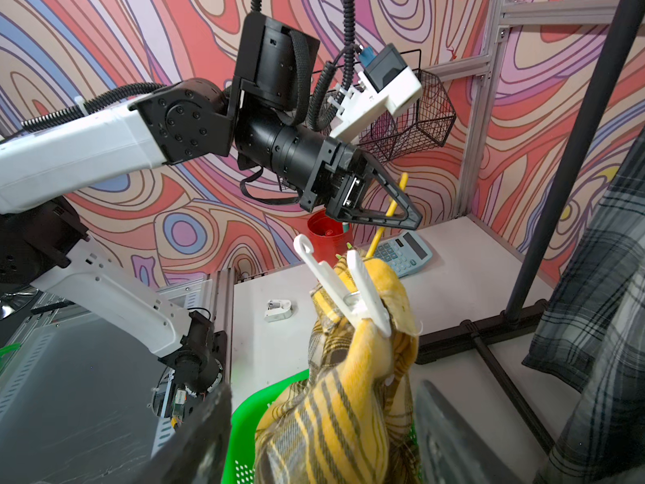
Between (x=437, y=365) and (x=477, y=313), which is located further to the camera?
(x=477, y=313)

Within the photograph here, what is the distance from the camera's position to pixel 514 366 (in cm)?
48.0

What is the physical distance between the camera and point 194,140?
272 mm

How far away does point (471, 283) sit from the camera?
628mm

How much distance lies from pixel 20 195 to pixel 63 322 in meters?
0.642

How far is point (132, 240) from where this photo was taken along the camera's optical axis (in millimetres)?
686

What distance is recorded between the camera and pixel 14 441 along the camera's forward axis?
51.1 centimetres

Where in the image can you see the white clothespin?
(366, 289)

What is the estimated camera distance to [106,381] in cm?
57.5

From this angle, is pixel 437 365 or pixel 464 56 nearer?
pixel 437 365

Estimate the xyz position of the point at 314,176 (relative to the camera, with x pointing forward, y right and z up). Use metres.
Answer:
(0.247, -0.008, 0.056)

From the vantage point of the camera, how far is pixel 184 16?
481 millimetres

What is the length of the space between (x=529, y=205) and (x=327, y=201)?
627 millimetres

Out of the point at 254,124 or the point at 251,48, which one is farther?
the point at 254,124

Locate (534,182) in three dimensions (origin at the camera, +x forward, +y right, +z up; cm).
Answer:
(62.5, 49.6, 13.1)

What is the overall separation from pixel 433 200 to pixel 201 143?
72.9cm

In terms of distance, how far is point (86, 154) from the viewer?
10.49 inches

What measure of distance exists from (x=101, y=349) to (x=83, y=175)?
0.545 meters
